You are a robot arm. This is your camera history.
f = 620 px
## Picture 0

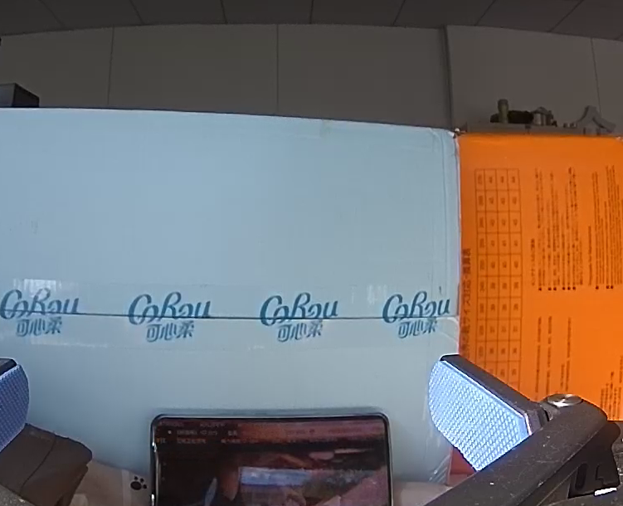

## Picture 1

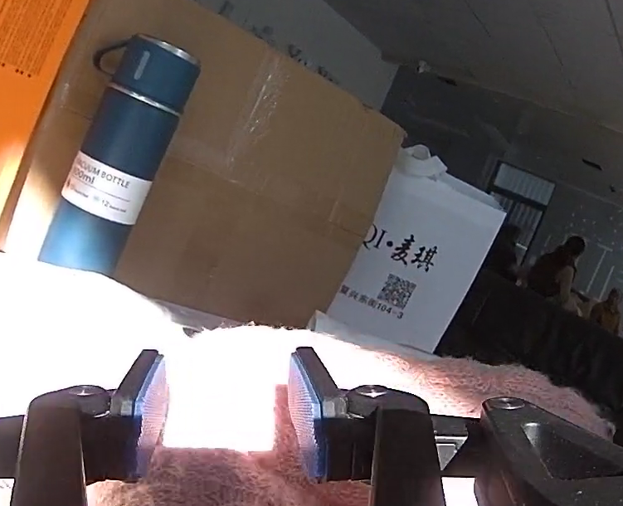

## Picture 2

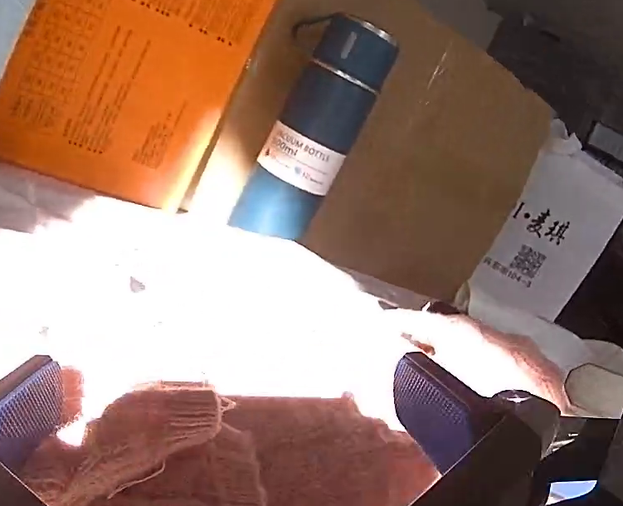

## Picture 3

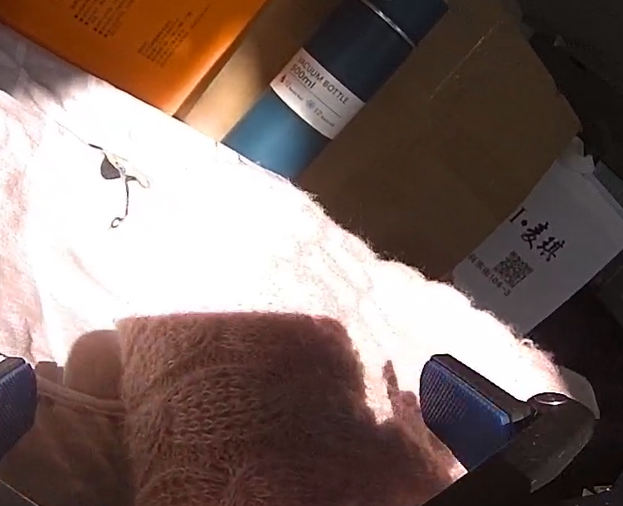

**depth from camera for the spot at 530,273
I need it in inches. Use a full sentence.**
The z-distance from the camera to the spot at 530,273 is 33.2 in.

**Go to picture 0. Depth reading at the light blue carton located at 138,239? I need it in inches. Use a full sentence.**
The light blue carton located at 138,239 is at a depth of 15.4 in.

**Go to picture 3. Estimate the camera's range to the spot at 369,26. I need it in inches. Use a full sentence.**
Judging by eye, the spot at 369,26 is 16.7 in from the camera.

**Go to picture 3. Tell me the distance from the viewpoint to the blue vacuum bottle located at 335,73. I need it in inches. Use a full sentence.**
The camera sees the blue vacuum bottle located at 335,73 at a depth of 17.1 in.

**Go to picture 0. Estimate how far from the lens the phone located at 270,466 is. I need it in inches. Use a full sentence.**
In camera coordinates, the phone located at 270,466 has a depth of 15.2 in.

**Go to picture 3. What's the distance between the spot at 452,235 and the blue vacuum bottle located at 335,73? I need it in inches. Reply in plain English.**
Straight-line distance, the spot at 452,235 to the blue vacuum bottle located at 335,73: 12.6 in.

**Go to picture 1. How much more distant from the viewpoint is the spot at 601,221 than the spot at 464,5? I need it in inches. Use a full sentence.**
Taking the spot at 464,5 as the reference, the spot at 601,221 is farther away by 60.1 in.

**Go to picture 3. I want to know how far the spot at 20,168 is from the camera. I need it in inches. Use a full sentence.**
Along the camera's viewing axis, the spot at 20,168 is 8.1 in out.

